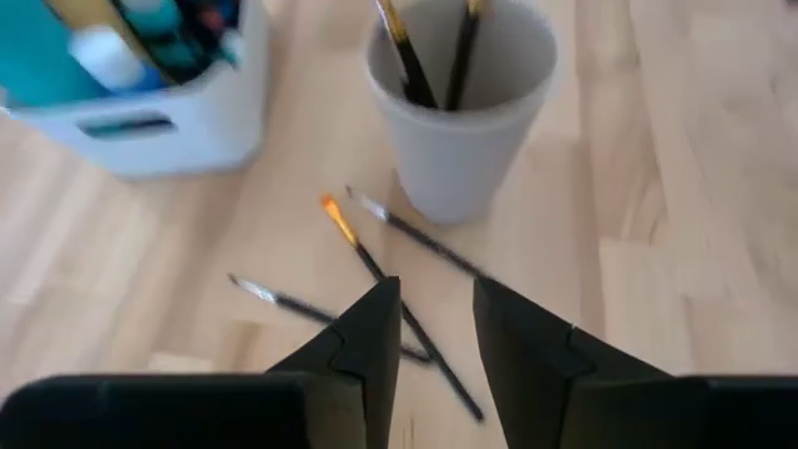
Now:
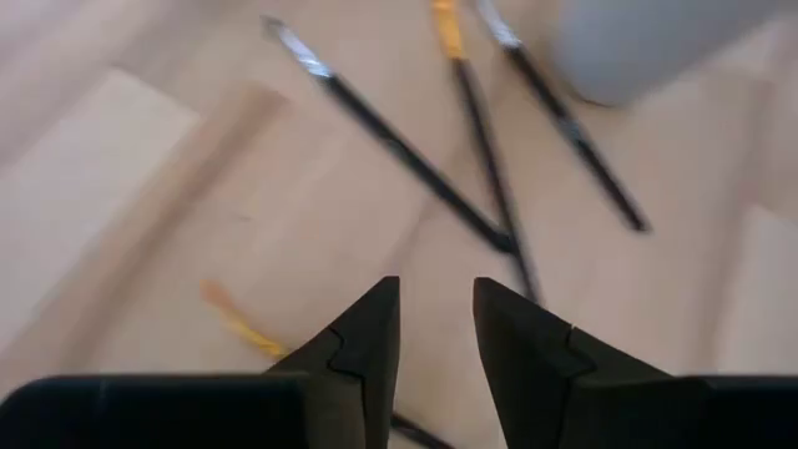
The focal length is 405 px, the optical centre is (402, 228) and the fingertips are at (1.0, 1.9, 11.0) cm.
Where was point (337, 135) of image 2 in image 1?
[297, 332]
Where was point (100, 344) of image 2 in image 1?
out of view
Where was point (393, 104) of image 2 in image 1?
[324, 292]
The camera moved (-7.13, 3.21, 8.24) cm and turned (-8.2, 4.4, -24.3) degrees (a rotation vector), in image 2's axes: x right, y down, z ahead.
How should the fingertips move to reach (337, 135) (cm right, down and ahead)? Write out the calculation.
Same point in image 1: (297, 332)
Lens distortion: small
With the camera's turn undone = (297, 332) rotated by (8.2, -4.4, 24.3) degrees = (244, 217)
Disparity in x = 244 - 337 = -93 px
Pixels from centre = 244 - 402 = -158 px
Depth = (focal length × move right - pixels from centre × move ahead) / disparity = (405 × (-7.13) - (-158) × 8.24) / (-93) = (-2887.65 - (-1301.92)) / (-93) = -1585.73 / (-93) = 17.1 cm
Right of the camera = (x - centre x) × depth / focal length = (337 - 402) × 17.1 / 405 = -2.7 cm
Down from the camera = (y - centre y) × depth / focal length = (135 - 228) × 17.1 / 405 = -3.9 cm
From the fingertips = (right, down, depth) - fingertips = (-2.7, -3.9, 17.1) - (1.0, 1.9, 11.0) = (-3.7, -5.8, 6.1) cm
Between the fingers? no
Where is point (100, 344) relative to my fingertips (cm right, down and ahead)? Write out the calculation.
Same point in image 1: out of view, so can't triangulate
Depth ≈ 12.9 cm
Right of the camera ≈ -9.8 cm
Down from the camera ≈ 3.8 cm
From the fingertips = (right, down, depth) - fingertips = (-9.8, 3.8, 12.9) - (1.0, 1.9, 11.0) = (-10.8, 1.9, 1.9) cm
Between the fingers? no
